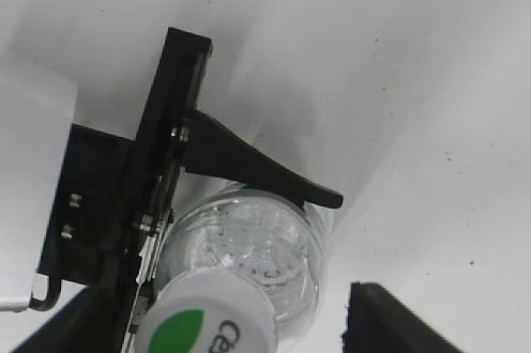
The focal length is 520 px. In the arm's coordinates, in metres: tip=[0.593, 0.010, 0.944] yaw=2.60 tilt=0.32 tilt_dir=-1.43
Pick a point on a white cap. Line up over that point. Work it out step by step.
White cap: at (207, 338)
Where the gripper would land: (232, 318)
Gap right in the picture ≈ -0.005 m
Gap up in the picture ≈ -0.004 m
Picture right, in the arm's axes = (cos(yaw), sin(yaw)) = (cos(2.60), sin(2.60)) = (-0.857, 0.516)
Picture up, in the arm's axes = (-sin(yaw), cos(yaw)) = (-0.516, -0.857)
Move = gap right × picture right + gap up × picture up = -0.005 × (-0.857, 0.516) + (-0.004) × (-0.516, -0.857) = (0.006, 0.001) m
Target = tip + move = (0.593, 0.010) + (0.006, 0.001) = (0.599, 0.011) m
Distance to move = √(0.006² + 0.001²) = 0.006 m
Lined up to begin with (within 0.02 m)? 0.006 < 0.02, so yes
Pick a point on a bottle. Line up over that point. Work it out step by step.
Bottle: at (238, 279)
Where the gripper would land: (232, 318)
Gap right in the picture ≈ -0.001 m
Gap up in the picture ≈ 0.005 m
Picture right, in the arm's axes = (cos(yaw), sin(yaw)) = (cos(2.60), sin(2.60)) = (-0.857, 0.516)
Picture up, in the arm's axes = (-sin(yaw), cos(yaw)) = (-0.516, -0.857)
Move = gap right × picture right + gap up × picture up = -0.001 × (-0.857, 0.516) + 0.005 × (-0.516, -0.857) = (-0.002, -0.005) m
Target = tip + move = (0.593, 0.010) + (-0.002, -0.005) = (0.591, 0.005) m
Distance to move = √((-0.002)² + (-0.005)²) = 0.005 m
Lined up to begin with (within 0.02 m)? 0.005 < 0.02, so yes
